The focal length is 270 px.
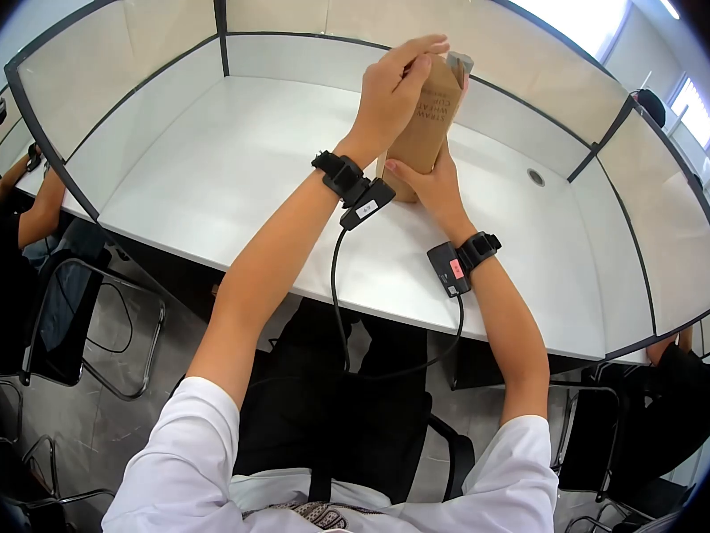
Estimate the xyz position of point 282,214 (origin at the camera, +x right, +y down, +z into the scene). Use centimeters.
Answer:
(-7.4, -5.3, 26.7)

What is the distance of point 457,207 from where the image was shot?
350 mm

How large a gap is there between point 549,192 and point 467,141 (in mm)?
244

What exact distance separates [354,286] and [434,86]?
10.02 inches

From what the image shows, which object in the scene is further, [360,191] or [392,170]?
[392,170]

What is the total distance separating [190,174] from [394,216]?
0.34 metres

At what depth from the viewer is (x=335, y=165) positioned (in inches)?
10.03

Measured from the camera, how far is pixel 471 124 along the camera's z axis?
53.5 centimetres

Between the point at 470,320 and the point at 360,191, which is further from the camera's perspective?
the point at 470,320

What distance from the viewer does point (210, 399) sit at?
0.632ft

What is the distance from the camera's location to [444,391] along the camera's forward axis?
0.93 m

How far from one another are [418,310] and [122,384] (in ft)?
3.65

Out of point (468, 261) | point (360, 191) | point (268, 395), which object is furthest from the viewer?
point (268, 395)

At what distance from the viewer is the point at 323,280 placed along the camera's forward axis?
32.9 cm

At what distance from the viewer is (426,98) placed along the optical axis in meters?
0.24

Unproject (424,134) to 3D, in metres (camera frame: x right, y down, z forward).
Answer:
(0.084, -0.156, 0.291)

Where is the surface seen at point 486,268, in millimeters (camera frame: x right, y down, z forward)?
(176, 3, 334)

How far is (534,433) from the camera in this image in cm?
20.8

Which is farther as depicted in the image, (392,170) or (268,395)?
(268,395)

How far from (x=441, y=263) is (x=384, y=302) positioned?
9.0 centimetres

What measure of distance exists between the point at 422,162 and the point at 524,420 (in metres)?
0.34

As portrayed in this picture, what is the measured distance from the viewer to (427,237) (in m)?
0.39

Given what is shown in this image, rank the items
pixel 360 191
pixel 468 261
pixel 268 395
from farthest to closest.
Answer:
pixel 268 395 → pixel 468 261 → pixel 360 191
